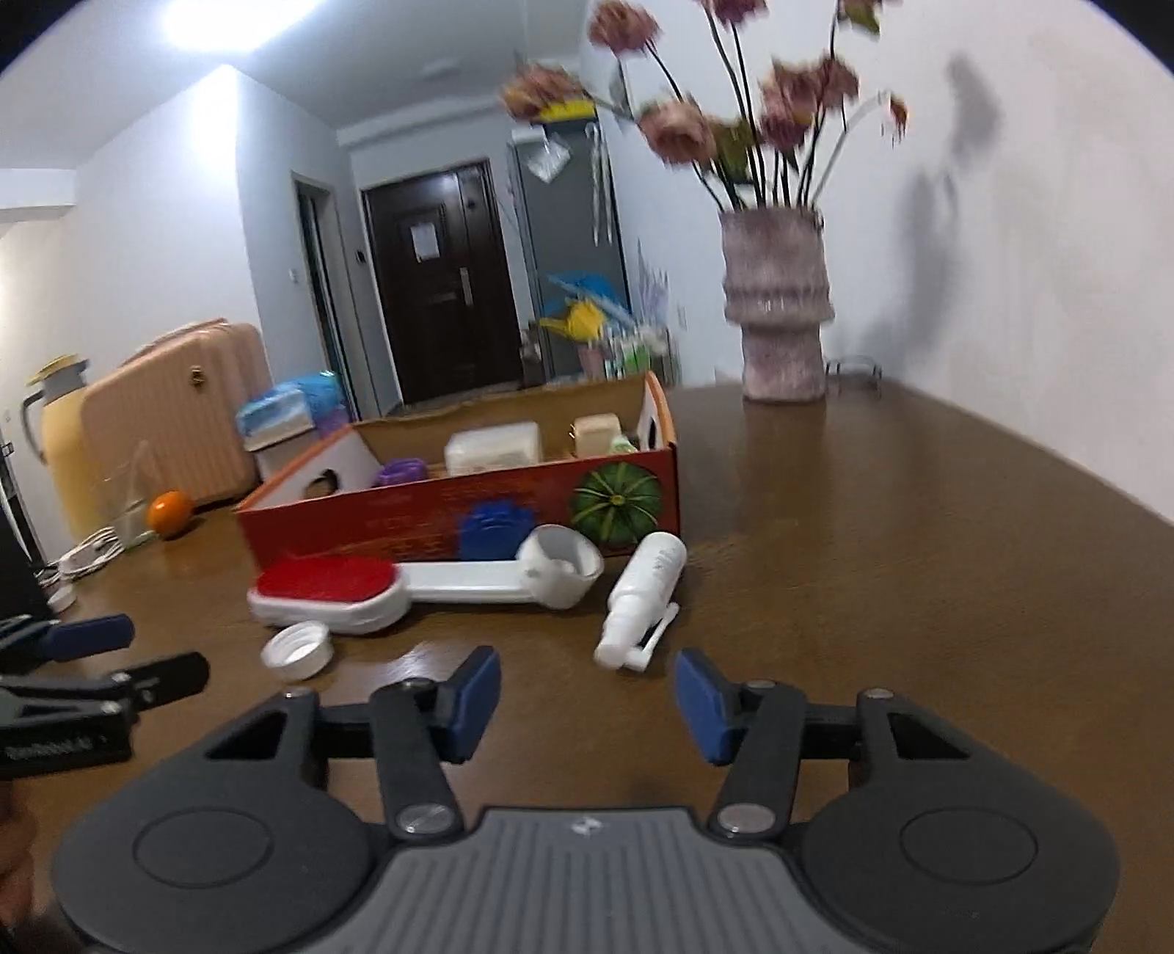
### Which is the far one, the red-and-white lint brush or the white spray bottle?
the red-and-white lint brush

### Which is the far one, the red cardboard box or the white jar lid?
the red cardboard box

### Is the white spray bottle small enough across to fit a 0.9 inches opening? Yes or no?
no

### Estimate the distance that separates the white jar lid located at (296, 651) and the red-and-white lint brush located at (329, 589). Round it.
2 inches

